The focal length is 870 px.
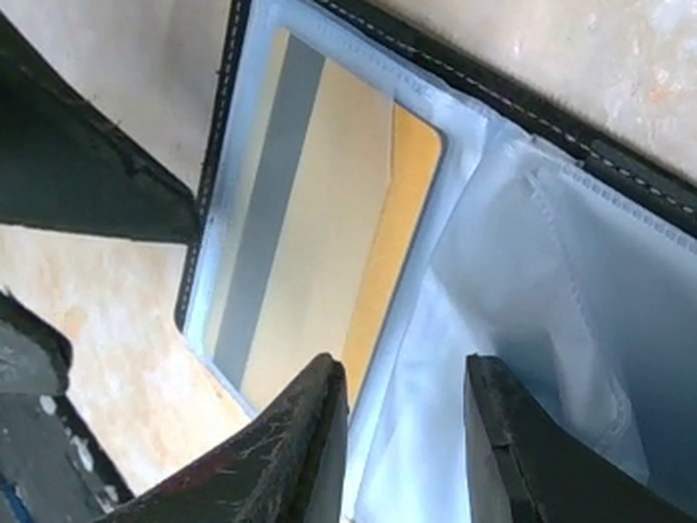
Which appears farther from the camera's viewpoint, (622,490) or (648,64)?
(648,64)

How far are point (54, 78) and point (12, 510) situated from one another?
0.227 meters

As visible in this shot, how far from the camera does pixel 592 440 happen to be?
13.2cm

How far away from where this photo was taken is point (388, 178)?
163 millimetres

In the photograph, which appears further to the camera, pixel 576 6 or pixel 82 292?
pixel 82 292

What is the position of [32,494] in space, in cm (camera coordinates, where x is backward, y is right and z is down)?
(-35.4, -12.3, 9.2)

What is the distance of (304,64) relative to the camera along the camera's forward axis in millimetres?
179

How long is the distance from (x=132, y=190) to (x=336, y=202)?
0.180 ft

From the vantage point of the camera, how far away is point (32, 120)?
20.2cm

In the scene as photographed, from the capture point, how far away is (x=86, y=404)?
311mm

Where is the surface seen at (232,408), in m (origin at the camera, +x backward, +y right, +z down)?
(-0.236, -0.030, 0.039)

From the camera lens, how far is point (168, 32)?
0.786 ft

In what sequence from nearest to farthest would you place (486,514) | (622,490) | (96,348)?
(622,490) < (486,514) < (96,348)

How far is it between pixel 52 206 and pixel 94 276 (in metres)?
0.083

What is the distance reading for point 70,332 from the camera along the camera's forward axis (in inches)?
12.40

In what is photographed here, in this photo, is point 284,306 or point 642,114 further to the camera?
point 284,306

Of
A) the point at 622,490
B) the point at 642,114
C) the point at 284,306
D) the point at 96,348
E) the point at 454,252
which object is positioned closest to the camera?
the point at 622,490

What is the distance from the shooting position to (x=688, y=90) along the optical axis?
12.3 centimetres

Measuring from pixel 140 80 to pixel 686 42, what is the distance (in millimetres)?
173

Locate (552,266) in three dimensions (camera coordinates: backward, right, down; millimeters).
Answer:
(-137, 33, 1)

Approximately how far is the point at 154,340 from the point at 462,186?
0.472ft

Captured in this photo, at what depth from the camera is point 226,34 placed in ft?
0.664
